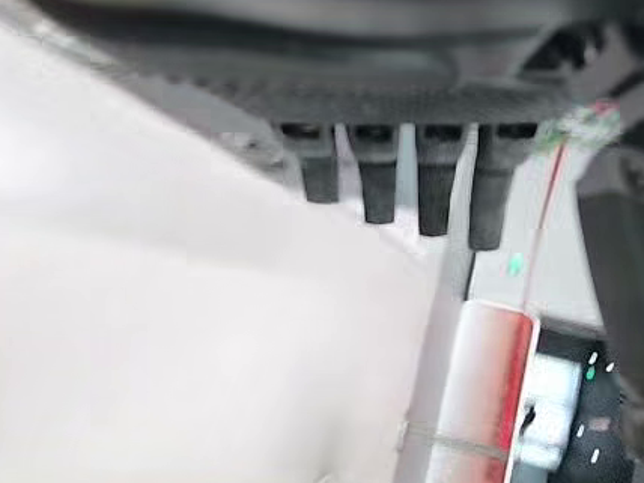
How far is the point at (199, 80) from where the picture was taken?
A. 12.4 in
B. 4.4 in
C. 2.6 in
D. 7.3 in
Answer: C.
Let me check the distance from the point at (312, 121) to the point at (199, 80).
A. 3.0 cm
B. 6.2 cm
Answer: A.
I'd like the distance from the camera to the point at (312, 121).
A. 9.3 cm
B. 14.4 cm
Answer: A.
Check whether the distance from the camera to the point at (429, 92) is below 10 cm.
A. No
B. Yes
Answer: B.
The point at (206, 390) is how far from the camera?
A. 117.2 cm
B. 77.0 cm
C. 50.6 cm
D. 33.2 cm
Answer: A.
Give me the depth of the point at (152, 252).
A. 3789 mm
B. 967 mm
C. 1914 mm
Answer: B.
